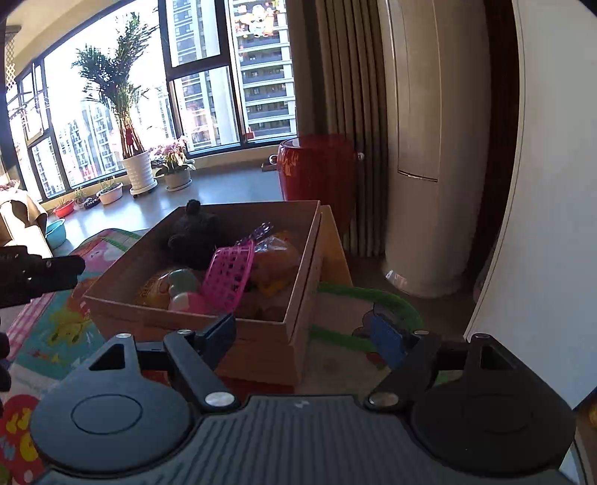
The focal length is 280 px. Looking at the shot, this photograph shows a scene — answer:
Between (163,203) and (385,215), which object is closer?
(385,215)

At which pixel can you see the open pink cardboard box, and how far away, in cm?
(186, 318), 15.2 cm

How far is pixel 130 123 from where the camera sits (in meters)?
2.14

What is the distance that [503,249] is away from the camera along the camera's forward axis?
1.817ft

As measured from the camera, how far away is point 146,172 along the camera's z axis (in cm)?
239.0

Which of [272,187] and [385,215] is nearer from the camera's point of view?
[385,215]

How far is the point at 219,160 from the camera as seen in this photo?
2628 mm

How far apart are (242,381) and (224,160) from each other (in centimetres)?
275.6

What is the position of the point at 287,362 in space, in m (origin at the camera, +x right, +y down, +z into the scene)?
(-0.011, 0.072, 0.173)

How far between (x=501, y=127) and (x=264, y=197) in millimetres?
1616

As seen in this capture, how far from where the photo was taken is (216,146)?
268.5cm

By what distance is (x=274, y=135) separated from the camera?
2.67m

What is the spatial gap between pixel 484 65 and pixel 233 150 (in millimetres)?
2474

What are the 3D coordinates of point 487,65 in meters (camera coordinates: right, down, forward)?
(0.520, -0.527, 0.516)

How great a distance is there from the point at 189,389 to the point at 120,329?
169mm

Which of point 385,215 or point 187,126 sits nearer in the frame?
point 385,215

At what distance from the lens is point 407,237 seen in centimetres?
88.1

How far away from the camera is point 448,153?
0.66m
